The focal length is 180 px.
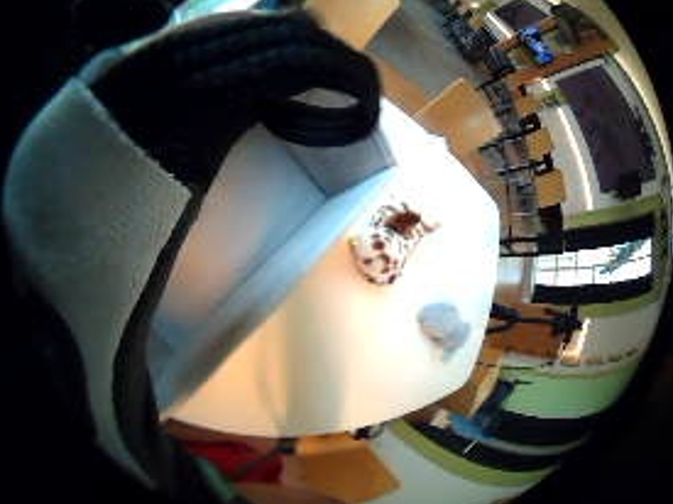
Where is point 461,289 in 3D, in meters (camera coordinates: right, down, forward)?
(0.327, 0.106, 0.428)

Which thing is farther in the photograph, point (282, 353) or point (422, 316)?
point (422, 316)

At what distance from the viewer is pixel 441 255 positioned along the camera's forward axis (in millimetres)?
405

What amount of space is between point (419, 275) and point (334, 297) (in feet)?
0.643

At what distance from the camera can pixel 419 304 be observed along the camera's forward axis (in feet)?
1.201

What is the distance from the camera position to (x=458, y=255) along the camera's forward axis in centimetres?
43.3

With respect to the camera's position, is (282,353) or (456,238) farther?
(456,238)

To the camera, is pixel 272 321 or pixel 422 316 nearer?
pixel 272 321

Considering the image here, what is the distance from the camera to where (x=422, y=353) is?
1.202 ft

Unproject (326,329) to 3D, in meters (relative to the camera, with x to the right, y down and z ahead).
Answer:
(-0.015, 0.124, 0.285)

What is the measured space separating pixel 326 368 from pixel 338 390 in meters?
0.063

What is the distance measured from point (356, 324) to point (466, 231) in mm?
409

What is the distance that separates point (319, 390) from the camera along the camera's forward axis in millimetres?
272

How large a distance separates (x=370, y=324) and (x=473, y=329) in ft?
1.298

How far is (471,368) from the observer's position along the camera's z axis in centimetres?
47.3

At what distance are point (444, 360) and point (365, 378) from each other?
0.794 feet

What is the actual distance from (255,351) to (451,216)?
51.9cm

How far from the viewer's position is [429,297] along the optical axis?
37.9 centimetres

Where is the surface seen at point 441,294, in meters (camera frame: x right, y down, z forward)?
(0.245, 0.104, 0.395)

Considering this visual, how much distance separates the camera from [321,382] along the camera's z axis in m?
0.275

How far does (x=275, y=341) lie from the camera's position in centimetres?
25.3
